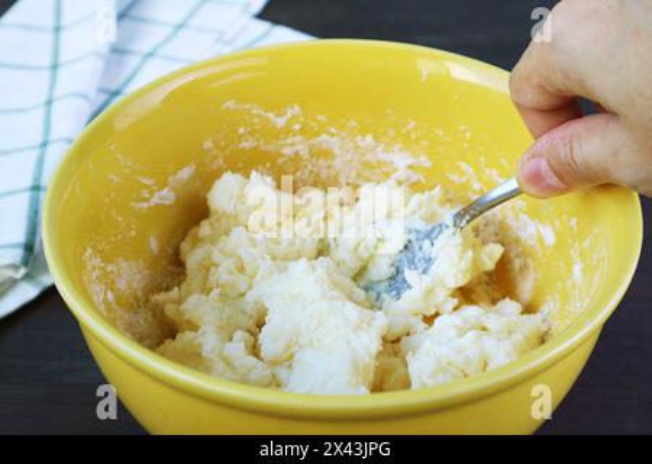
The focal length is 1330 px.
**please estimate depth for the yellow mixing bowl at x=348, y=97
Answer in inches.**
21.1 in.

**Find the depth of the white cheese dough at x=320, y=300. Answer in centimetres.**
47.4 cm.

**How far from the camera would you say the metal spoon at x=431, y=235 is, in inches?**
20.0 in.

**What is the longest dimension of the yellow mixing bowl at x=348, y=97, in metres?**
0.223 m.

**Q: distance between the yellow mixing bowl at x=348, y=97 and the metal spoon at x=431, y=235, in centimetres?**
7.0 cm.

